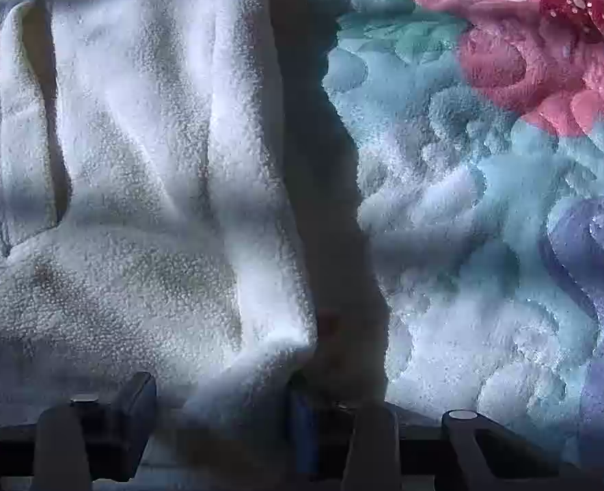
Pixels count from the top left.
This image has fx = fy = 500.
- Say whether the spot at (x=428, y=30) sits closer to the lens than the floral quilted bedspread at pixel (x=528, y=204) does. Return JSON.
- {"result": false}
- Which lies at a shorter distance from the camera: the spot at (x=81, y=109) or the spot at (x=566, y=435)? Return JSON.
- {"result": "spot at (x=566, y=435)"}
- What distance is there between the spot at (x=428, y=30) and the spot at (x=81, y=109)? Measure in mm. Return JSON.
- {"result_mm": 146}
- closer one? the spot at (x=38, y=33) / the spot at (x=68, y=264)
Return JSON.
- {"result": "spot at (x=68, y=264)"}
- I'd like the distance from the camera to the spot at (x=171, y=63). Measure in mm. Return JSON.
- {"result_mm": 182}
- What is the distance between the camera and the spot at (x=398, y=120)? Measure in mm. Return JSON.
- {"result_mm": 179}
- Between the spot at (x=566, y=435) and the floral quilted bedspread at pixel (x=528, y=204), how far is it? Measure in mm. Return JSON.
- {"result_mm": 78}
